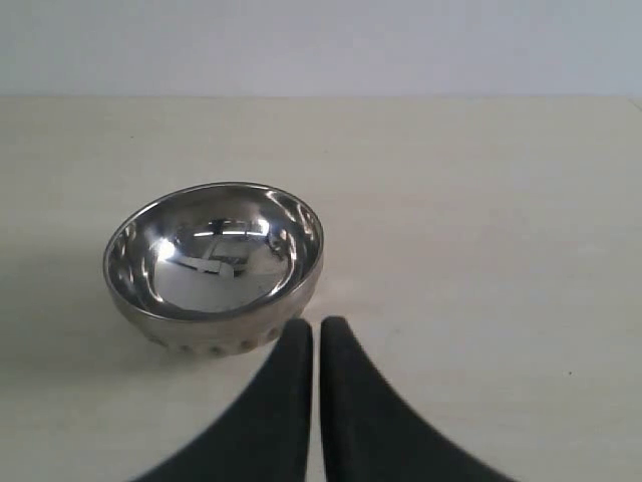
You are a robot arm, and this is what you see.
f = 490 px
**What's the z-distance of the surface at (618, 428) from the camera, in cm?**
approximately 28 cm

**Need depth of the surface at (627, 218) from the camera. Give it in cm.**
approximately 44 cm

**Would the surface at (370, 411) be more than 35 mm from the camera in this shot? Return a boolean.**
true

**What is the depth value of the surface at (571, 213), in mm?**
approximately 451 mm

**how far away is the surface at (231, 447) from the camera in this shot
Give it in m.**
approximately 0.07 m

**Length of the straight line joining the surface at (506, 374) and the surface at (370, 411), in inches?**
approximately 11 in

